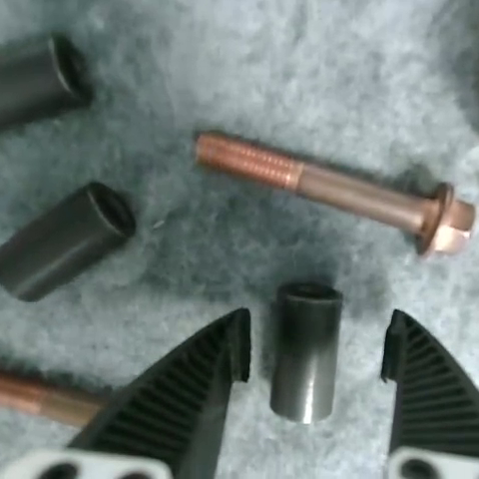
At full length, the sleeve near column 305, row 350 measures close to 0.036 meters.
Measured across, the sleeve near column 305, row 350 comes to 0.016 meters.
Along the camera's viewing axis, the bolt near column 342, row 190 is 0.114 meters out.
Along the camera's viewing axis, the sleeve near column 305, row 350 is 0.115 meters out.
